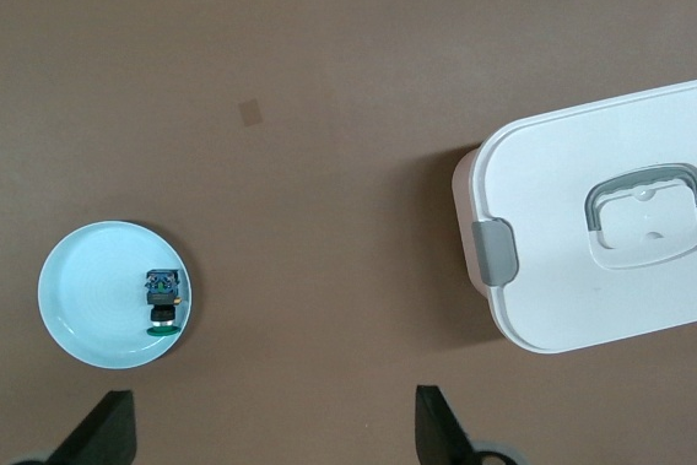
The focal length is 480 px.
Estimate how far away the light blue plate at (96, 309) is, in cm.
58.7
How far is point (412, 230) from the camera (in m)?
0.609
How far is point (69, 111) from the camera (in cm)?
57.6
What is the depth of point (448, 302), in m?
0.619
